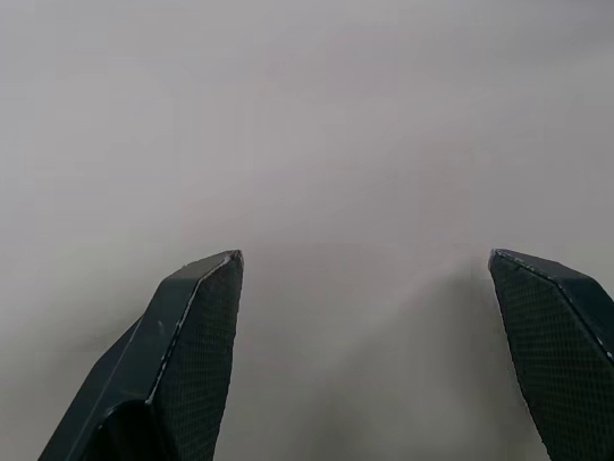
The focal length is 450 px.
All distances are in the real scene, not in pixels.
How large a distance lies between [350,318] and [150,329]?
4.9 centimetres

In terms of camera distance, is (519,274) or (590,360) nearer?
(590,360)

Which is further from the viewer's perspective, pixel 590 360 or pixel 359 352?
pixel 359 352

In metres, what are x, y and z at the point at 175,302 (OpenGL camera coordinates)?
(-0.020, -0.011, -0.070)

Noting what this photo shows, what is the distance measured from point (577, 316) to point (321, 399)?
5.0 centimetres

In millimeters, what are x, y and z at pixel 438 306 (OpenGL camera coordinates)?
(30, -17, -102)

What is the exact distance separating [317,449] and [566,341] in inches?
1.92

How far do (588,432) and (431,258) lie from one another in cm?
5.2

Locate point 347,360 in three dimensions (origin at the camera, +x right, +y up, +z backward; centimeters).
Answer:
(0.9, -2.8, -9.6)

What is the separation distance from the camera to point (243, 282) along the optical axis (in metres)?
0.105

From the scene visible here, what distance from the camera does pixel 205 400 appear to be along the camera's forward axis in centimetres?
7.3

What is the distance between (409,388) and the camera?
92mm

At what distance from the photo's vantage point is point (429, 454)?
84mm

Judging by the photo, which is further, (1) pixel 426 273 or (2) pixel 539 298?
(1) pixel 426 273

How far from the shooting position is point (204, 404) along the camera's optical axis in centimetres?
7.2

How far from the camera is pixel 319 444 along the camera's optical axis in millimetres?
86

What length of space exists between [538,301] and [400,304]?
0.033 meters

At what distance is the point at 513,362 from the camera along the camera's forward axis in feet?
0.291

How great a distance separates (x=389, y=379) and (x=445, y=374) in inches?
0.46

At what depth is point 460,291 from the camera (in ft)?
0.338

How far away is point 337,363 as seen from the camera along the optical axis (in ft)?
0.315
